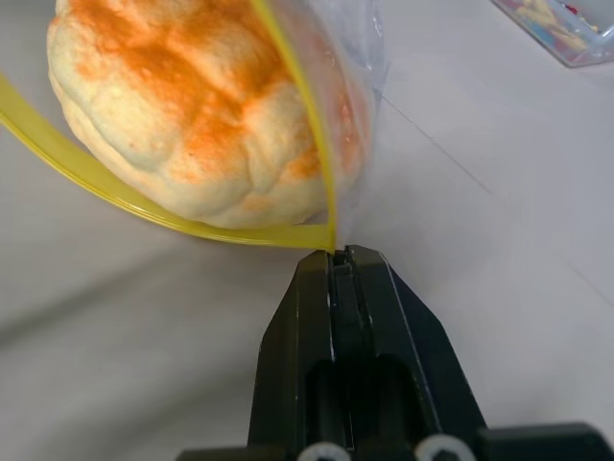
**Looking at this photo, what's the depth of the spot at pixel (x=228, y=162) (cm)? Round it. Write numbers in words.**
eight centimetres

**I need to know: is the spot at pixel (x=96, y=388) over 20 centimetres from the camera? Write 1 for yes and 0 for no.**
0

**Measure how far the spot at pixel (x=96, y=388) and the spot at pixel (x=173, y=181) are from each other. I need it in cm. Round it. Write numbers in words.**
five centimetres

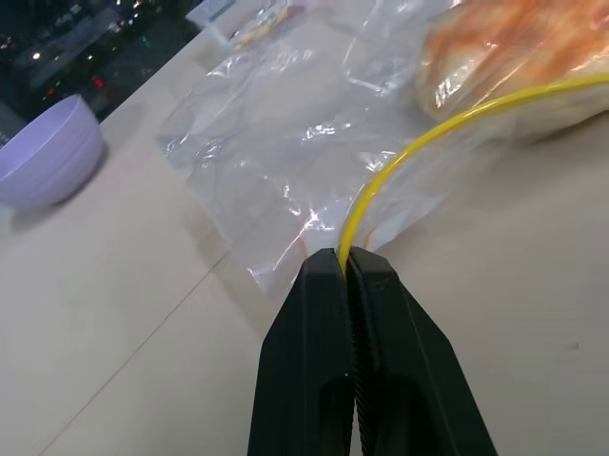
**Looking at this photo, what's the depth of the spot at pixel (x=112, y=419) (cm)? Round it. Write numbers in words.**
seventeen centimetres

**I need to know: is the spot at pixel (x=467, y=86) over 19 centimetres from the camera? Write 1 for yes and 0 for no.**
0

**Measure how far the spot at pixel (x=196, y=308) and the spot at pixel (x=72, y=208) are from each other. I need it in cm. Round it. Write numbers in words.**
twenty-three centimetres

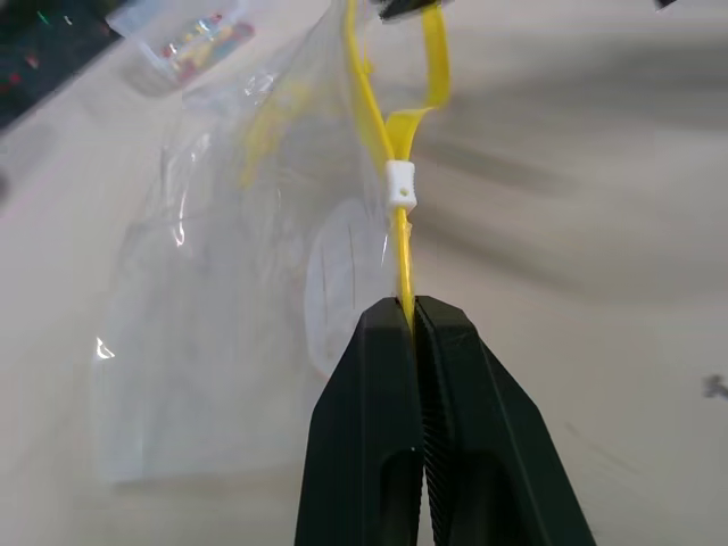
**Looking at this photo, what's the depth of the spot at pixel (x=630, y=463) (cm)? Round it. Write numbers in words.**
twelve centimetres

**I need to know: is the spot at pixel (x=121, y=94) over 32 centimetres from the camera? Write 1 for yes and 0 for no.**
1

**Measure how far the spot at pixel (x=23, y=126) and the spot at pixel (x=121, y=94) are from each other. I need it in cm. Round it. Write numbers in words.**
thirteen centimetres

